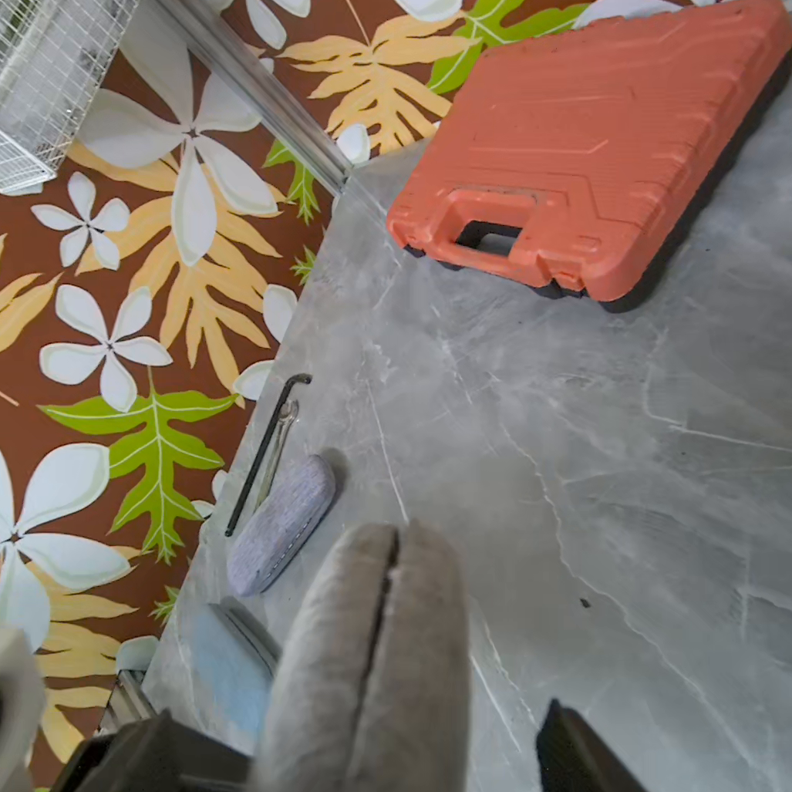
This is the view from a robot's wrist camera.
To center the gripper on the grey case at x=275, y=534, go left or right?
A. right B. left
B.
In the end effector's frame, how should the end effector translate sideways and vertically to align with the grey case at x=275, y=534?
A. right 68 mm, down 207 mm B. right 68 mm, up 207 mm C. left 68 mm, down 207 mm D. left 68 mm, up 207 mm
C.
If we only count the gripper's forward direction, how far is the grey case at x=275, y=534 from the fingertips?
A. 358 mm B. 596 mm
A.
